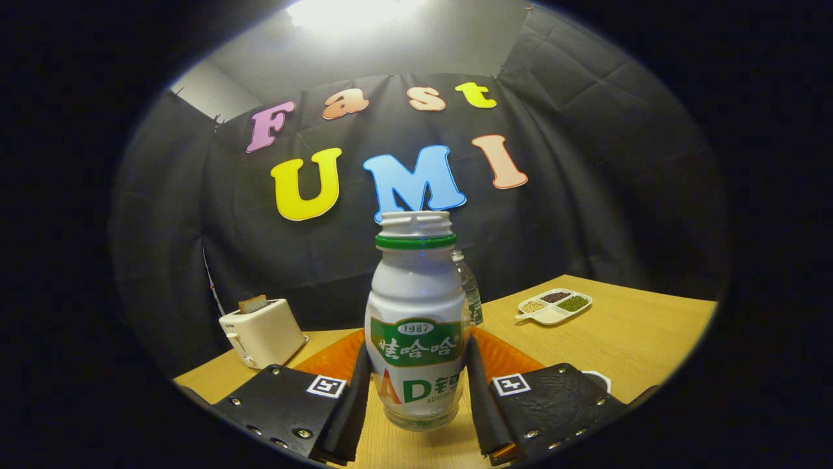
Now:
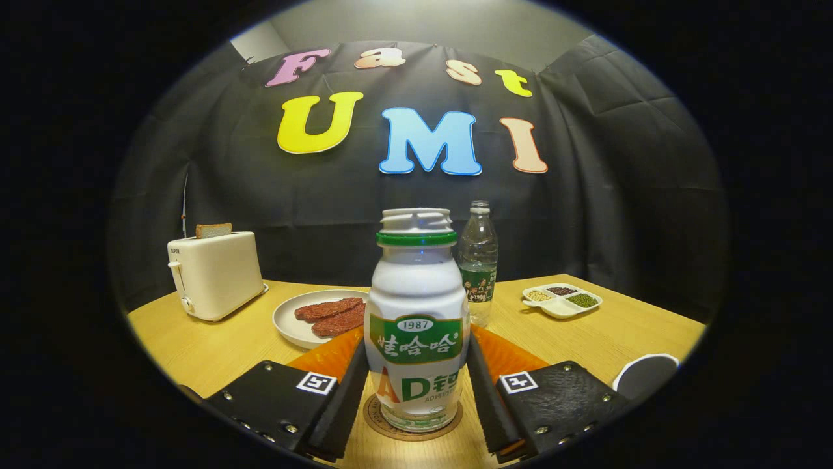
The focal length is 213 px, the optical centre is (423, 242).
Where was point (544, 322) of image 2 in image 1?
[535, 331]
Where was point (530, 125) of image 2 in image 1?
[501, 138]
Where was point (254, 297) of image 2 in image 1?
[300, 347]
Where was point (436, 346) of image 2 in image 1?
moved
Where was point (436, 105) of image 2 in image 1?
[409, 143]
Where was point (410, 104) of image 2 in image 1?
[385, 149]
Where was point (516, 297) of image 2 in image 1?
[512, 311]
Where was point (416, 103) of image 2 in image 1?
[390, 147]
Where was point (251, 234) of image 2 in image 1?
[284, 301]
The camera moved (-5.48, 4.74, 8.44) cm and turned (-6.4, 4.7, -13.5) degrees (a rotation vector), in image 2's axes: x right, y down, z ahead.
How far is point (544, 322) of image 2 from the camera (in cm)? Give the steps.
In image 1: (535, 331)
Lens distortion: too large to triangulate
Estimated depth ≈ 27.1 cm
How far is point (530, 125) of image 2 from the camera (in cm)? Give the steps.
In image 1: (501, 138)
Lens distortion: too large to triangulate
Estimated depth ≈ 71.0 cm
